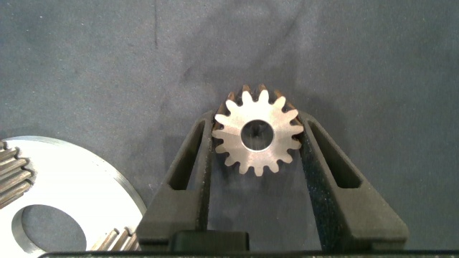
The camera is 12.6 cm above the table.
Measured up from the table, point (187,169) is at 4.7 cm.
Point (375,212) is 6.7 cm above the table.
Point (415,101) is 0.0 cm above the table.
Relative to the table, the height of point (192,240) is 7.9 cm.
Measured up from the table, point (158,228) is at 7.4 cm.
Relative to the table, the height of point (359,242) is 7.4 cm.
